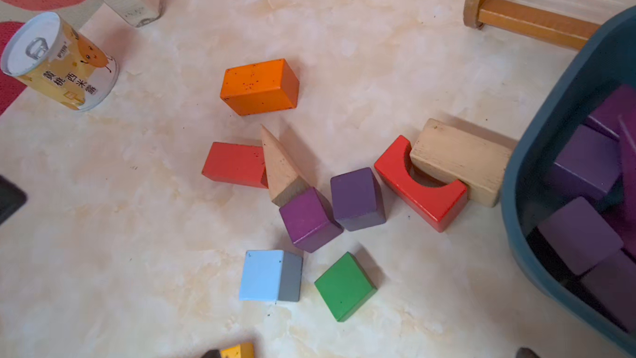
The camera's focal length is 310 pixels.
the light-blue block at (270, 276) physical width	3.8 cm
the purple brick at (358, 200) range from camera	20.5 cm
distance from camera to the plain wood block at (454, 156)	19.9 cm
